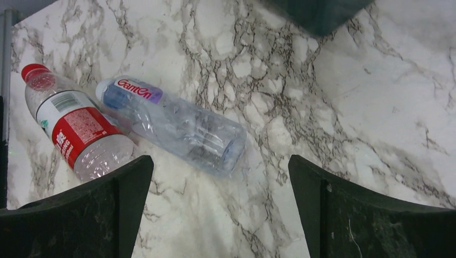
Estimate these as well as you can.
(1) how far to the red cap at 37,68 from the fingertips
Measure in millimeters.
Solution: ~307 millimeters
(2) Lateral offset, tool tip to the purple label at 136,87 in millimeters?
Solution: 87 millimeters left
